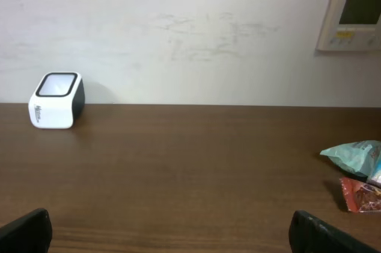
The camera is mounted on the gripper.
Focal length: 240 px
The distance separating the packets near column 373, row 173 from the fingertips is 38.4 cm.
